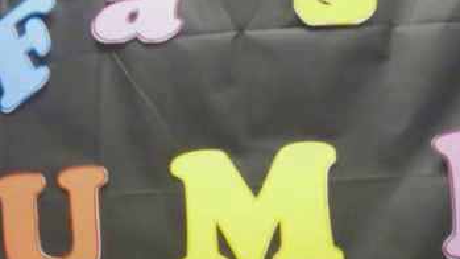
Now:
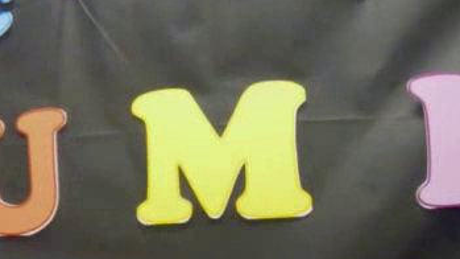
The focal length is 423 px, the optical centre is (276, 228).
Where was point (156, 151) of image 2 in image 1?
[195, 210]
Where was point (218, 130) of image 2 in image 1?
[253, 190]
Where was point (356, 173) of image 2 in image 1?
[386, 229]
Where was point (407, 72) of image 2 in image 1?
[432, 129]
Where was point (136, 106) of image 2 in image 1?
[174, 166]
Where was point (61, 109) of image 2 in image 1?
[102, 166]
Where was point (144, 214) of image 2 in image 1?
out of view
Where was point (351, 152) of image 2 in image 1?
[380, 209]
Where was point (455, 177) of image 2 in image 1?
out of view
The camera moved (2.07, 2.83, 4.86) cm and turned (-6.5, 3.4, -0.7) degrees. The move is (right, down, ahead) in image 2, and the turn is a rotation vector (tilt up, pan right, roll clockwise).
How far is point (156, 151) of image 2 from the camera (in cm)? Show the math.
Match in image 1: (195, 210)
Lens distortion: too large to triangulate
Depth ≈ 82.8 cm
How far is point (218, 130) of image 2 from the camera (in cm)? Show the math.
Match in image 1: (253, 190)
Lens distortion: too large to triangulate
Depth ≈ 82.8 cm
